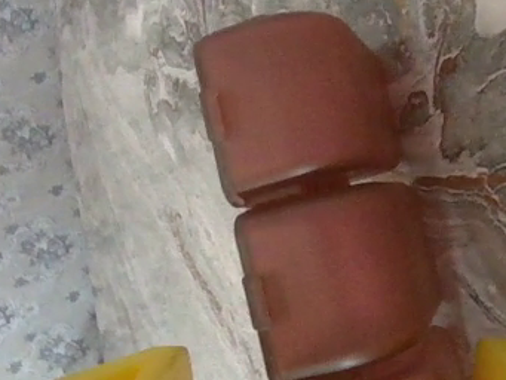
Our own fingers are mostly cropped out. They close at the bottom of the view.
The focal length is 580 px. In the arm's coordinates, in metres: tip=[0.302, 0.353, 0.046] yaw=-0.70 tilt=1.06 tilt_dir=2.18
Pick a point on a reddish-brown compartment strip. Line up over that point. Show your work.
Reddish-brown compartment strip: pixel (318, 269)
Where the gripper would land: (333, 371)
Offset right in the image ~ -0.002 m
Offset up in the image ~ 0.018 m
Image right, in the arm's axes = (cos(yaw), sin(yaw)) = (cos(-0.70), sin(-0.70)) = (0.765, -0.644)
Image up, in the arm's axes = (-sin(yaw), cos(yaw)) = (0.644, 0.765)
Move = offset right * image right + offset up * image up = -0.002 * (0.765, -0.644) + 0.018 * (0.644, 0.765) = (0.010, 0.015) m
New position = tip + move = (0.302, 0.353) + (0.010, 0.015) = (0.312, 0.368) m
Length of the move = sqrt(0.010**2 + 0.015**2) = 0.018 m
Lined up before the move (within 0.02 m)? 0.018 < 0.02, so yes
